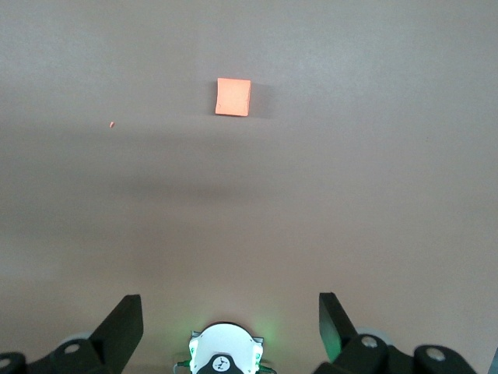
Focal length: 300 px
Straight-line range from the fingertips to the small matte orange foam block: 44.8 centimeters.
